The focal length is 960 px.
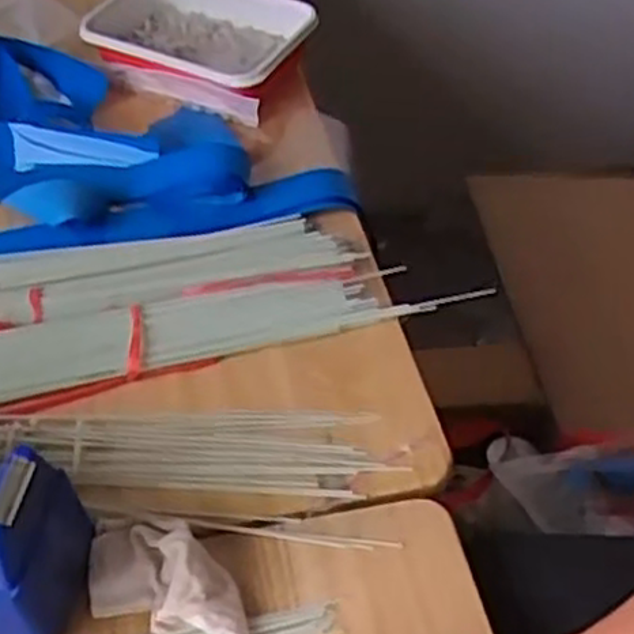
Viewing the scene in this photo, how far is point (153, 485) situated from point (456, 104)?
111.7cm

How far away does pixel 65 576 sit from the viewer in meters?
0.451

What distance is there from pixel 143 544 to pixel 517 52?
1.072m

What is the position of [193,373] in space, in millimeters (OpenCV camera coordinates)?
(-72, 33, 561)

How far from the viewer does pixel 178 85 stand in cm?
73.5

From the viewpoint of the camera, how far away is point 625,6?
130.0 cm

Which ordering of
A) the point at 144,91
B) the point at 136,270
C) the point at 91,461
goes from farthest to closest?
1. the point at 144,91
2. the point at 136,270
3. the point at 91,461

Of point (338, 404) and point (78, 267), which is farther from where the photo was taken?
point (78, 267)

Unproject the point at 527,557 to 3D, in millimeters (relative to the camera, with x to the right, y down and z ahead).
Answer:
(110, 126, 508)

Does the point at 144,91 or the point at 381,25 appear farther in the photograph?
the point at 381,25

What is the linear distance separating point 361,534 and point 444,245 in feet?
3.160

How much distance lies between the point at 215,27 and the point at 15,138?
0.206 metres

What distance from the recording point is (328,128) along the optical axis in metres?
0.728

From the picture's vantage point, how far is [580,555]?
0.512 m

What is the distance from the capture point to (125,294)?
0.578 meters

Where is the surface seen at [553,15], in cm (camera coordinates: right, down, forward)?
(30.9, -39.6, 128.6)

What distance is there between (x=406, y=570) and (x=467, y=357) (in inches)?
15.11

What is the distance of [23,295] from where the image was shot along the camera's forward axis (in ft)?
1.920

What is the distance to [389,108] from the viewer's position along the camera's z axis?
1518 mm

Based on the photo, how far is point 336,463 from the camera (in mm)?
517

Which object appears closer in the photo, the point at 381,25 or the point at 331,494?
the point at 331,494

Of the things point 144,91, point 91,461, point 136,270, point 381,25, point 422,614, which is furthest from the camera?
point 381,25

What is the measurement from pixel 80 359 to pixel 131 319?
0.125 ft
